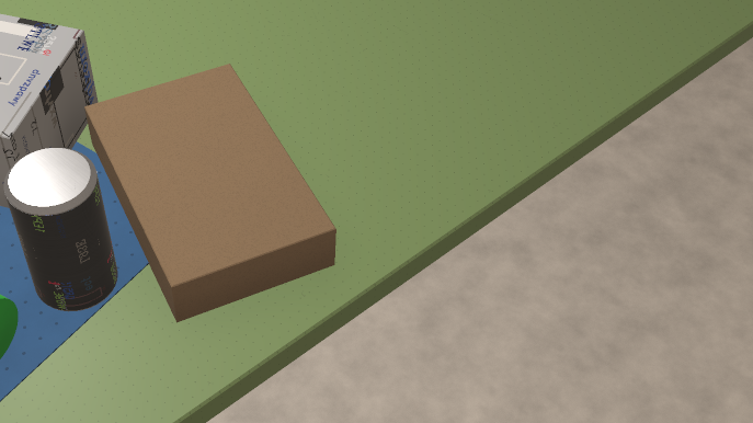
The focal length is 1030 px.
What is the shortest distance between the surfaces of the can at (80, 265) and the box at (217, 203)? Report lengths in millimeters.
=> 25 millimeters.
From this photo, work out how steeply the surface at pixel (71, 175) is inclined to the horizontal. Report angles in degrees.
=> 0°.
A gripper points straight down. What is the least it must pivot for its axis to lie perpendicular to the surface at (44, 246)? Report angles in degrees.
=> 90°.
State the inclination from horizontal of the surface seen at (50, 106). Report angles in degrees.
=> 90°.
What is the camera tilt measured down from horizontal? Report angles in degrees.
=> 48°.
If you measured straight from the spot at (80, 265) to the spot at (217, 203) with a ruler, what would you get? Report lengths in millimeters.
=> 122 millimeters.
